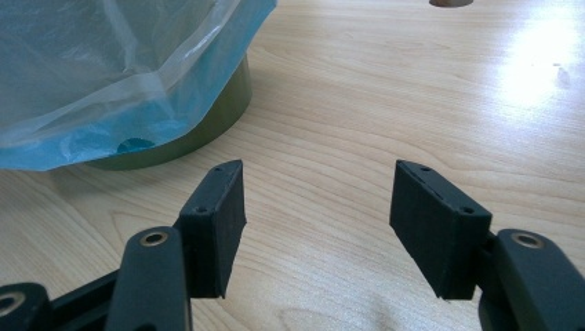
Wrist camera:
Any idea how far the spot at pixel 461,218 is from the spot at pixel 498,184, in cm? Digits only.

12.3

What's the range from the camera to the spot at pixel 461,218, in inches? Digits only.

2.7

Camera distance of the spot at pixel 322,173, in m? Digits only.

0.190

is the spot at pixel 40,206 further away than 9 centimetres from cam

Yes

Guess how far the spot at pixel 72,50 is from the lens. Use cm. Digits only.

14.1

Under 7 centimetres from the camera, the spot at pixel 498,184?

No

